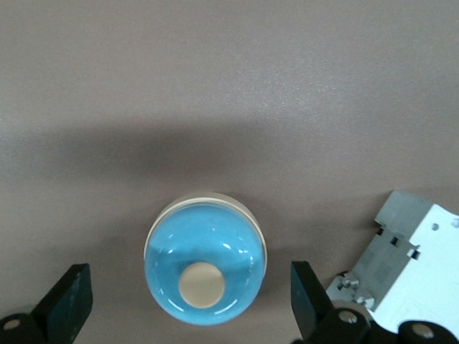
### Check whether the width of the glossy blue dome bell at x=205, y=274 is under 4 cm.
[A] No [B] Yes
[A] No

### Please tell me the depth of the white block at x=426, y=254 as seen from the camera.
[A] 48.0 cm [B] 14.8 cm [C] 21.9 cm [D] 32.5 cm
[B] 14.8 cm

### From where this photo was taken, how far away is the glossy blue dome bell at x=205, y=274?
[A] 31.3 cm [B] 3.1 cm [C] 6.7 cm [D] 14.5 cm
[D] 14.5 cm

